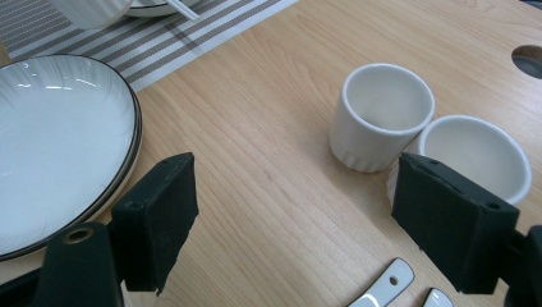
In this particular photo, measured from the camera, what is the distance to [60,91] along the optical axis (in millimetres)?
262

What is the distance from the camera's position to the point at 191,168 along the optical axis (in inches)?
3.66

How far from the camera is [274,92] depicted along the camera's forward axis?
0.28 meters

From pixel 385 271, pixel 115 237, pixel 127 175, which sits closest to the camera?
pixel 115 237

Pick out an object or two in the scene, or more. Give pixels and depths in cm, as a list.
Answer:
- low cup [472,156]: 19.0 cm
- ribbed cup [382,115]: 23.2 cm

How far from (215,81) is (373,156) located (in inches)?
6.87

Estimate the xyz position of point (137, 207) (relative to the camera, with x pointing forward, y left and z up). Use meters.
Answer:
(0.065, 0.031, -0.013)

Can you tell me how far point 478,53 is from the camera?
29.7 cm

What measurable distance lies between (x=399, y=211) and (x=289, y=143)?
0.16m

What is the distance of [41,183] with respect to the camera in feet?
0.74

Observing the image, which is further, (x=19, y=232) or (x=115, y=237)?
(x=19, y=232)

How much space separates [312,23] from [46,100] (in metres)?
0.29

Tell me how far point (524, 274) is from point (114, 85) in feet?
0.94

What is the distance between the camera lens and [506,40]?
304 mm

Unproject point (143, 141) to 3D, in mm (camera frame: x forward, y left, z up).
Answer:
(256, 117, 11)

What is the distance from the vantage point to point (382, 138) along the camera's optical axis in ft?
0.59

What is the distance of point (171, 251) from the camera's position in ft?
0.26

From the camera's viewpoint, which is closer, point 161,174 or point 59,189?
point 161,174
